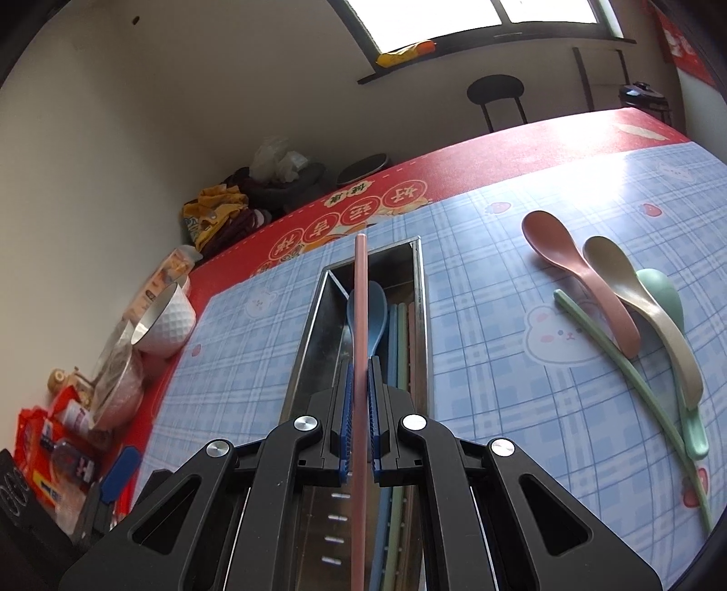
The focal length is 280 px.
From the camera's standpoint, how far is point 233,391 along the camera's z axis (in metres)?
0.271

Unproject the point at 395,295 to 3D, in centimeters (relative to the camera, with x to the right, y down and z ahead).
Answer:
(3.3, -0.6, 25.2)

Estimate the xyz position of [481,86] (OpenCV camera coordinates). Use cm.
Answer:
(48.4, -84.7, 78.1)

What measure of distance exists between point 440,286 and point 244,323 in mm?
259

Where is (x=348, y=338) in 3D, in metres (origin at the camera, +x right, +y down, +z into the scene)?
(-0.009, 0.032, 0.245)

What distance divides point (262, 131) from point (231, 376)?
1170 millimetres

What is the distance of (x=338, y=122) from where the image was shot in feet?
3.320

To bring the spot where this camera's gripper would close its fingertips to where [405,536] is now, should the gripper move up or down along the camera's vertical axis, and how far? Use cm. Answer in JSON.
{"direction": "down", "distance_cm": 9.3}

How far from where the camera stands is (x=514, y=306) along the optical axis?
183mm

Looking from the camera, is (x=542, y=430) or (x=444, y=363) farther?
(x=444, y=363)

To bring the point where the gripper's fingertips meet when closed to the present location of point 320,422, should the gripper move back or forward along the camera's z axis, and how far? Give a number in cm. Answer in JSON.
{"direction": "back", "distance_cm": 5.2}

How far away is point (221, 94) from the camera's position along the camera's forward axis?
0.902m

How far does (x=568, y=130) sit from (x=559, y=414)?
0.467 meters

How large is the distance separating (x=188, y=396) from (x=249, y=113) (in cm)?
120.3

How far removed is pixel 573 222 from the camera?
19.9cm

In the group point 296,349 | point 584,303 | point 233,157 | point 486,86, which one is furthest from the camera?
point 233,157

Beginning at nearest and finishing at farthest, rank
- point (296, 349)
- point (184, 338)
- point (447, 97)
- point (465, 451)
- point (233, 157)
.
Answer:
1. point (465, 451)
2. point (296, 349)
3. point (184, 338)
4. point (447, 97)
5. point (233, 157)

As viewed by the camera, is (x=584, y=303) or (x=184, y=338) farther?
(x=184, y=338)

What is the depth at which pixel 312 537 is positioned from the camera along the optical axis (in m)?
0.133

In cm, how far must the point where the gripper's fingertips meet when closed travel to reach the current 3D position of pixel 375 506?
8.7

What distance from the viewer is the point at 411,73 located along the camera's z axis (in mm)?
835

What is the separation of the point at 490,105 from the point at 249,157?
1103mm

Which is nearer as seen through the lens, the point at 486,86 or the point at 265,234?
the point at 265,234

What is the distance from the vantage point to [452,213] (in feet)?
0.976

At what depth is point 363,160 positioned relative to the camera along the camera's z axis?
1.101 m

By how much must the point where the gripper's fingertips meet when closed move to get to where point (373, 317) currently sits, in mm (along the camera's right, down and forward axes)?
(11, -24, 97)

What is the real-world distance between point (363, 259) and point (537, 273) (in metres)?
0.142
